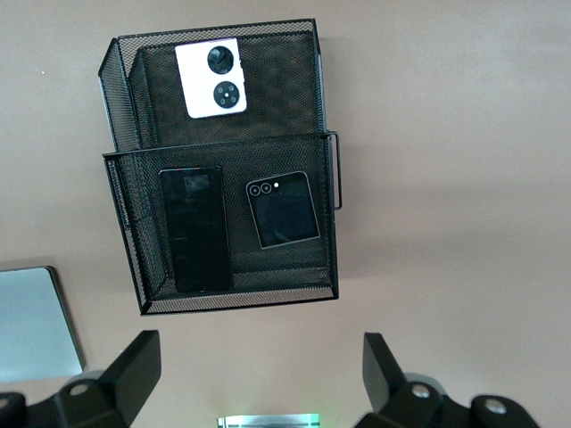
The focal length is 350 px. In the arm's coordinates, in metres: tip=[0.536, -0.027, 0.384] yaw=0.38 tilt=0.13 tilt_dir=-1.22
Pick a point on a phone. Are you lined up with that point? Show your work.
Phone: at (193, 191)
Spot straight below the gripper: (276, 216)
Error right in the image: about -0.098 m
Error up in the image: about 0.028 m
Image right, in the arm's axes = (cos(yaw), sin(yaw)) = (cos(0.38), sin(0.38)) = (0.929, 0.371)
Image up, in the arm's axes = (-sin(yaw), cos(yaw)) = (-0.371, 0.929)
Move = error right * image right + error up * image up = -0.098 * (0.929, 0.371) + 0.028 * (-0.371, 0.929) = (-0.101, -0.010) m
New position = tip + move = (0.536, -0.027) + (-0.101, -0.010) = (0.435, -0.037) m
Length of the move = sqrt((-0.101)^2 + (-0.010)^2) = 0.101 m
Lined up (within 0.02 m)? 0.101 >= 0.02, so no
